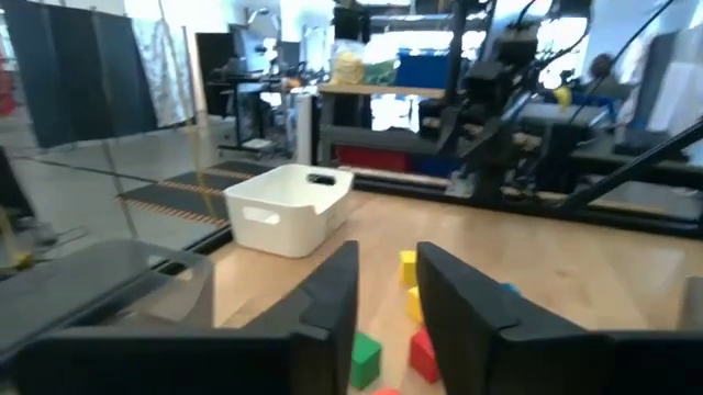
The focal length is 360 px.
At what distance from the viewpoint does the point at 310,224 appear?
0.486 metres

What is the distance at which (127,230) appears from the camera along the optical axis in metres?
2.515

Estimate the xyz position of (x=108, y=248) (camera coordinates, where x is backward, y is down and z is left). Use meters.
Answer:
(-0.346, 0.047, 0.242)

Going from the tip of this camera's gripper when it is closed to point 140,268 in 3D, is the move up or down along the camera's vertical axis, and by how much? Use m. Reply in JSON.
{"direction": "down", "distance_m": 0.050}

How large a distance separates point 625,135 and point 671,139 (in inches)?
25.25

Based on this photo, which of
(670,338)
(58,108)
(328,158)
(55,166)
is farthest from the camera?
(58,108)

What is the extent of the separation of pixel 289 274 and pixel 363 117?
2.565 m

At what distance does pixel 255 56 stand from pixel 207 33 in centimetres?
75.0

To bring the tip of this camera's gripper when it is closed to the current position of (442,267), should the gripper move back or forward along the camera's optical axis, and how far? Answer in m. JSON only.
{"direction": "back", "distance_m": 0.024}

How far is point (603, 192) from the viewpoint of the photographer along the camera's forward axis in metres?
0.644

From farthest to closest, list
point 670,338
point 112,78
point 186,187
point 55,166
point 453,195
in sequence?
point 112,78
point 55,166
point 186,187
point 453,195
point 670,338

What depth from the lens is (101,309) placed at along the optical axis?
0.354 metres

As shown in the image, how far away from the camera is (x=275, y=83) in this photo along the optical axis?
4.635m

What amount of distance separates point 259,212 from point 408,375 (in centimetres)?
28.6

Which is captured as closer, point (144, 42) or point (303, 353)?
point (303, 353)

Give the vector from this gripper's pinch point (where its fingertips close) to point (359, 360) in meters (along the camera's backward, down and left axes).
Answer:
(-0.177, 0.110, 0.006)

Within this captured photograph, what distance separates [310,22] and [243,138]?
5.745 feet

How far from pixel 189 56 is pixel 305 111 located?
293.6 centimetres

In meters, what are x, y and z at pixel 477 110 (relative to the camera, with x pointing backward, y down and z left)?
(-0.492, -0.126, -0.170)

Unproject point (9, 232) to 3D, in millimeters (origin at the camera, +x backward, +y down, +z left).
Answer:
(-2373, 209, 2322)

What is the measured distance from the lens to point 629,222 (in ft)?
2.053

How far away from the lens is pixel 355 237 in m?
0.567

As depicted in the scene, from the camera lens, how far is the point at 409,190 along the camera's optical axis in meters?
0.758

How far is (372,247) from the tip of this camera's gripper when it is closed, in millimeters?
430

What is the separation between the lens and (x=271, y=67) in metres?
4.644

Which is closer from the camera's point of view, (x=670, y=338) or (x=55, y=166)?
(x=670, y=338)

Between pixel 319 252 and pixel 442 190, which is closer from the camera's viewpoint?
pixel 319 252
